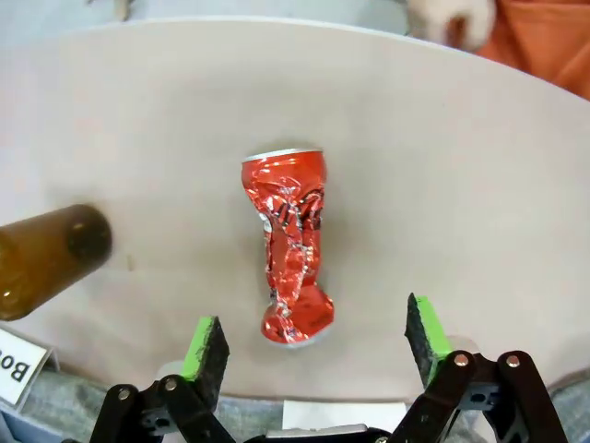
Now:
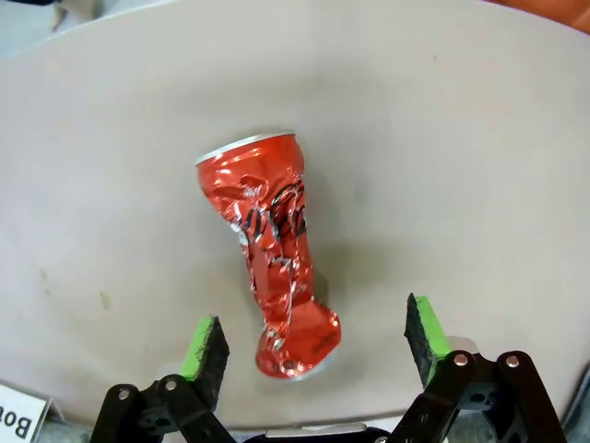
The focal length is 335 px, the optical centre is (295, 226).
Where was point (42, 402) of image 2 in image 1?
[43, 351]
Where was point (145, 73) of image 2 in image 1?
[203, 75]
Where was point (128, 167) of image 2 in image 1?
[176, 151]
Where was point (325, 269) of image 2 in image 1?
[327, 263]
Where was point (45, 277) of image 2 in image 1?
hidden
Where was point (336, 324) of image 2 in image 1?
[330, 307]
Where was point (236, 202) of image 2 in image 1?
[271, 196]
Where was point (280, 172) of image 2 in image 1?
[310, 179]
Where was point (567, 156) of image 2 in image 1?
[543, 200]
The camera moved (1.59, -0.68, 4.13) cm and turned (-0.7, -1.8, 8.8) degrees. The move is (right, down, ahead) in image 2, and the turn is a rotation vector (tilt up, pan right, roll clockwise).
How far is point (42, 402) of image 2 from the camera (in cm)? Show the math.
In image 1: (43, 351)
Lens distortion: too large to triangulate
Estimated depth ≈ 21.6 cm
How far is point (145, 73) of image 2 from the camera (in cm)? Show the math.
In image 1: (203, 75)
Lens distortion: too large to triangulate
Estimated depth ≈ 16.9 cm
